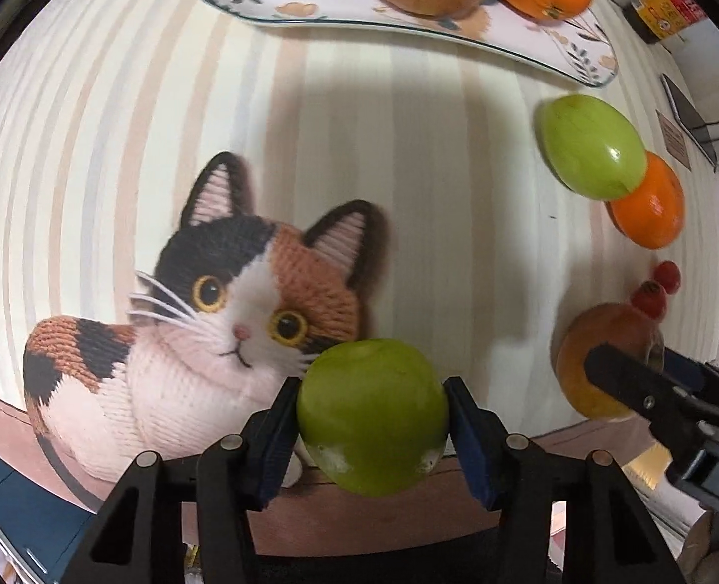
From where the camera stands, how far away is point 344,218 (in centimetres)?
12.5

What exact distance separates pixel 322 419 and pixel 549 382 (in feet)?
0.433

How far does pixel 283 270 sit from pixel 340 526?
14.4 centimetres

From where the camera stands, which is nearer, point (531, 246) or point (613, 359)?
point (613, 359)

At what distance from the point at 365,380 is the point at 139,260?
11.7 cm

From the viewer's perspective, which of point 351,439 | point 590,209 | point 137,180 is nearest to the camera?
point 351,439

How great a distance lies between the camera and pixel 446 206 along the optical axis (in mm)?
130

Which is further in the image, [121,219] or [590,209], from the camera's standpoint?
[590,209]

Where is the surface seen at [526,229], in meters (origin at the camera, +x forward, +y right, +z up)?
(0.135, 0.083, 0.032)

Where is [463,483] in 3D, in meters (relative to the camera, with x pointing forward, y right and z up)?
(0.142, 0.058, -0.109)

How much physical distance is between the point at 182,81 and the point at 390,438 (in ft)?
0.612

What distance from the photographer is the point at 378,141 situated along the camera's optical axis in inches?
4.89

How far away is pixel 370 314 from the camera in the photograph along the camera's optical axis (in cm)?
12.9

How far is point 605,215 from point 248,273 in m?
0.206

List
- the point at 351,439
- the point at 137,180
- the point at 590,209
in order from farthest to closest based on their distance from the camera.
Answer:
the point at 590,209 → the point at 137,180 → the point at 351,439

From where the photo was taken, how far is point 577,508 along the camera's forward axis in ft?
0.159

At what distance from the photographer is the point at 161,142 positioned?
0.370ft

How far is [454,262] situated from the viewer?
0.132 meters

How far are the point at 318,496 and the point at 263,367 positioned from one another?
7.7cm

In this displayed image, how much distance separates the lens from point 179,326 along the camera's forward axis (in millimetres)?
121

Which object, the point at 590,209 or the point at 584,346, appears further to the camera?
the point at 590,209

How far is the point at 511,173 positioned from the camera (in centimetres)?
13.2

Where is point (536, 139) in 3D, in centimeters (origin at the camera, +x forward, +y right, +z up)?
(13.2, 9.6, 8.5)
